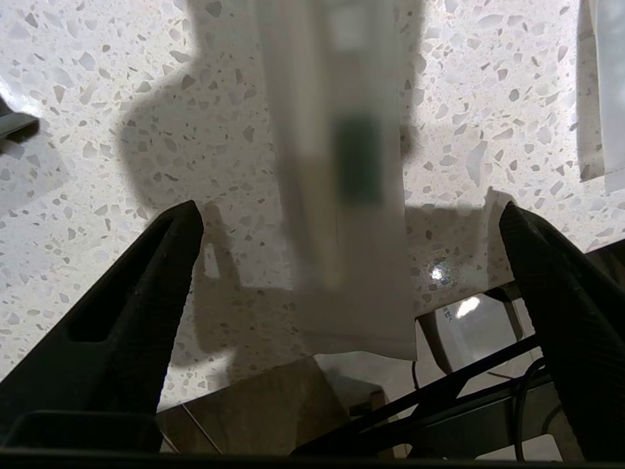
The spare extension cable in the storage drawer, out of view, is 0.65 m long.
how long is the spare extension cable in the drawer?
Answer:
The spare extension cable is 0.65 m long.
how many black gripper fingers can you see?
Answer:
two fingers
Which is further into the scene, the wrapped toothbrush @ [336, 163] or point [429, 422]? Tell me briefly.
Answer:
Point [429, 422] lies farther out.
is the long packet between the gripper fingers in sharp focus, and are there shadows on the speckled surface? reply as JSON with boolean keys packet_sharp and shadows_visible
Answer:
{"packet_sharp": false, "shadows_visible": true}
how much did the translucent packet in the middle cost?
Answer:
Can't tell the packet's price from a photo.
